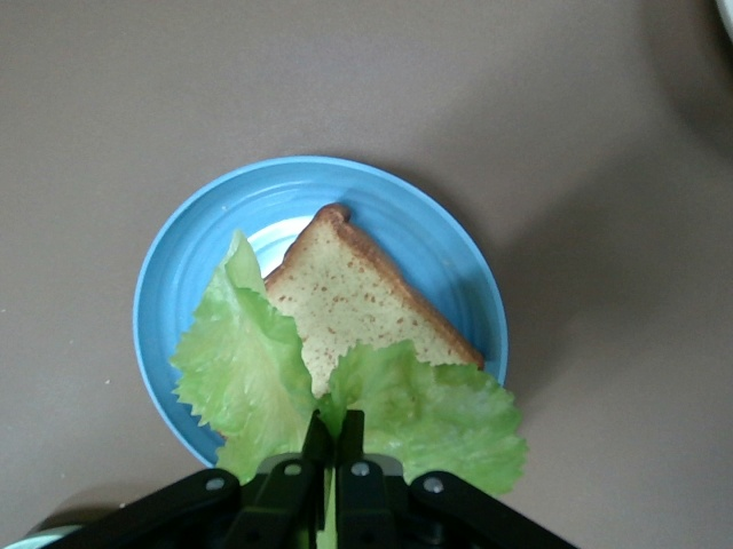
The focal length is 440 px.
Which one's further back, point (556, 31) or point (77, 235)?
Point (77, 235) is the more distant one.

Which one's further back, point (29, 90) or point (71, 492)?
Point (71, 492) is the more distant one.

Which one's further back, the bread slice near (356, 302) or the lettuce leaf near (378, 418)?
The bread slice is the more distant one.

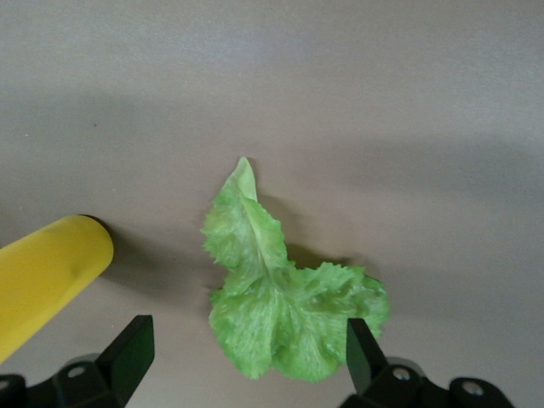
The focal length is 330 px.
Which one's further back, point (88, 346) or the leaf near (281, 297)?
Point (88, 346) is the more distant one.

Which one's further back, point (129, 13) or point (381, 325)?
Point (381, 325) is the more distant one.

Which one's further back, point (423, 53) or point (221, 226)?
Point (221, 226) is the more distant one.

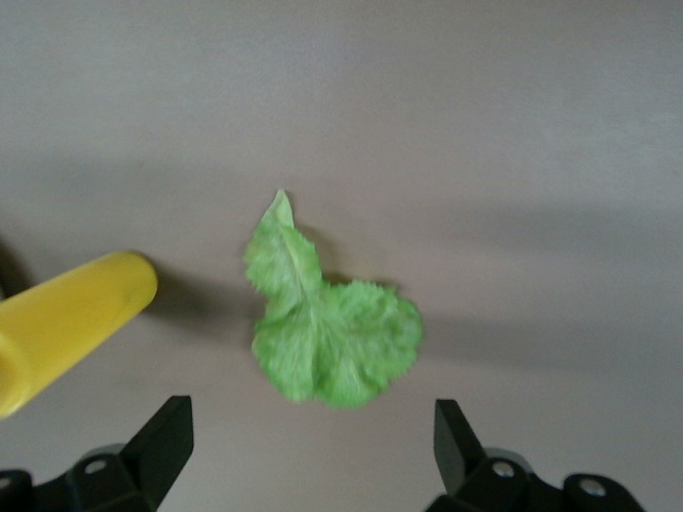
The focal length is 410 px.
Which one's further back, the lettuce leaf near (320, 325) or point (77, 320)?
The lettuce leaf near (320, 325) is the more distant one.

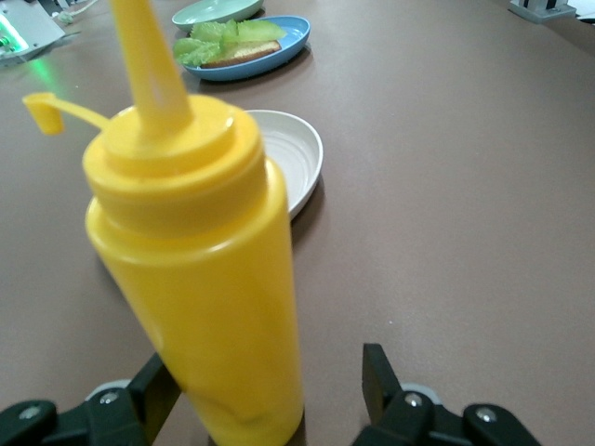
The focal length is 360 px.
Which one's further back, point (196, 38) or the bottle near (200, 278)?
Point (196, 38) is the more distant one.

